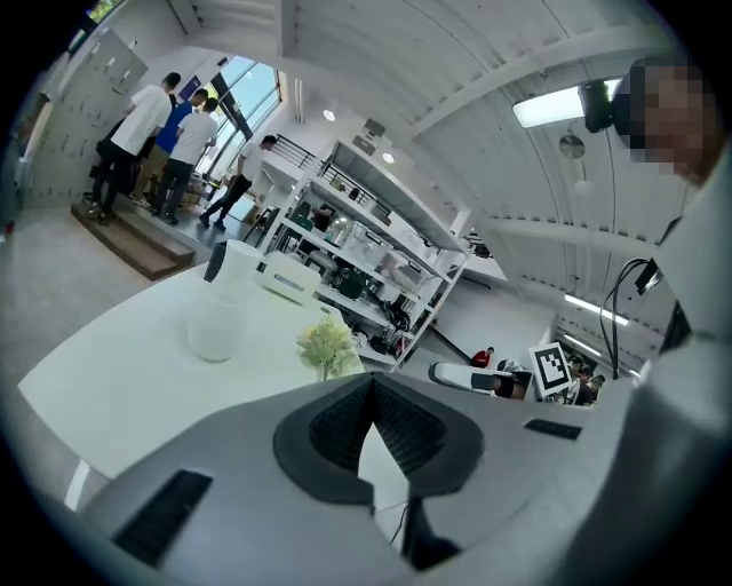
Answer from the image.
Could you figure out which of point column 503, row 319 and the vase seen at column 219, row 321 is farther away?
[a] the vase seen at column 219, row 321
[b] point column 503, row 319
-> [b] point column 503, row 319
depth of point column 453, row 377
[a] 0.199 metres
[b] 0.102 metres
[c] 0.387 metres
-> [a] 0.199 metres
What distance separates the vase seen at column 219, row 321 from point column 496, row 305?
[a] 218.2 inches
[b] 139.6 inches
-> [a] 218.2 inches
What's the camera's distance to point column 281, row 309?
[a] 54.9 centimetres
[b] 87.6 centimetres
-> [a] 54.9 centimetres
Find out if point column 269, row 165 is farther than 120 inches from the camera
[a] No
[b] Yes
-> [b] Yes
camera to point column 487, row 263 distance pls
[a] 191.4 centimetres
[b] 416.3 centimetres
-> [b] 416.3 centimetres
